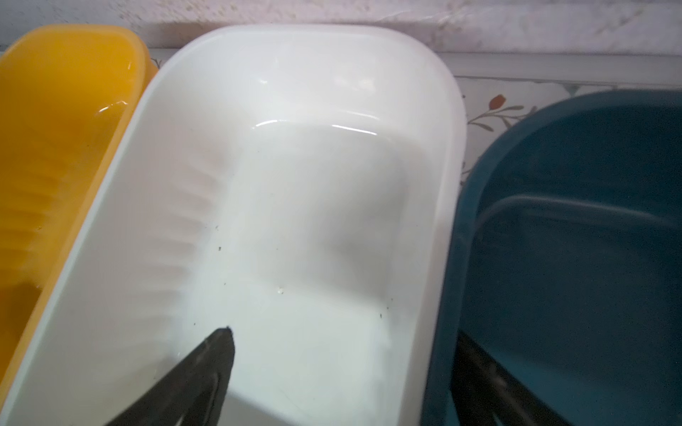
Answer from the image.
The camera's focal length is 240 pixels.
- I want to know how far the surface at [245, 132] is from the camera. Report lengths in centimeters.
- Roughly 18.1 cm
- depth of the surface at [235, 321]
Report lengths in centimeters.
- Roughly 15.5 cm
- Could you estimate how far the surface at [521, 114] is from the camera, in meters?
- Roughly 0.148 m
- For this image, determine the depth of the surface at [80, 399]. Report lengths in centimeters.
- Roughly 13.3 cm
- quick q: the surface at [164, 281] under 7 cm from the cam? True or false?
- False
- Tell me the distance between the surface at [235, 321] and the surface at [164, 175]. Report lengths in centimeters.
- Roughly 10.0 cm
